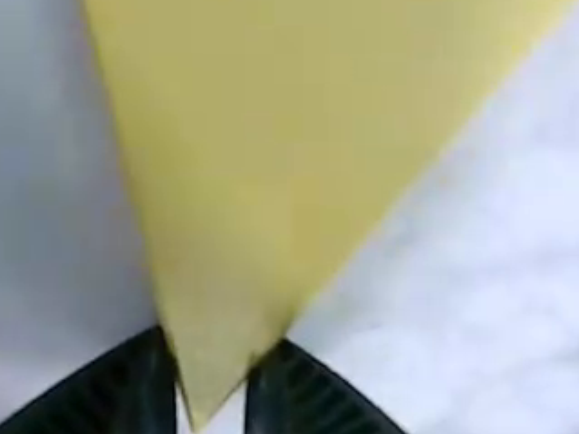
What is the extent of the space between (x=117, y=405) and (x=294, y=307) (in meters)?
0.03

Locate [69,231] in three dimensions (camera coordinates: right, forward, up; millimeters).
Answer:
(-31, 116, -2)

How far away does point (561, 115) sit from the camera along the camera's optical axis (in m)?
0.12

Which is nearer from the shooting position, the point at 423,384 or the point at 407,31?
the point at 407,31

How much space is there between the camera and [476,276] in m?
0.13

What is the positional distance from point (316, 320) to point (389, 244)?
0.056 ft

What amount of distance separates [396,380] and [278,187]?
0.142 ft

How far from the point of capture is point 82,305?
4.83 inches

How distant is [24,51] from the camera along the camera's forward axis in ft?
0.34

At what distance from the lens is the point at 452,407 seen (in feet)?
0.47

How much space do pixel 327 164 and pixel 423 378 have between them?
4.4 cm

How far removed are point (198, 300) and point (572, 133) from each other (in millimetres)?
58

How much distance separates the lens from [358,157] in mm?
118

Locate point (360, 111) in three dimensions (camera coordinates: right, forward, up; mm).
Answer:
(9, 115, 14)

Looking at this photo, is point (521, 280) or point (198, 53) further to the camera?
point (521, 280)

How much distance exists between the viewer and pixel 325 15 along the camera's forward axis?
10.7cm

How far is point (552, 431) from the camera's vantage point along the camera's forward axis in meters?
0.15

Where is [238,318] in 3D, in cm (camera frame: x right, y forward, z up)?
(-0.8, 12.7, -1.6)

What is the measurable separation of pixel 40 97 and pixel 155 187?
0.065 ft

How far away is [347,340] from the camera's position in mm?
136
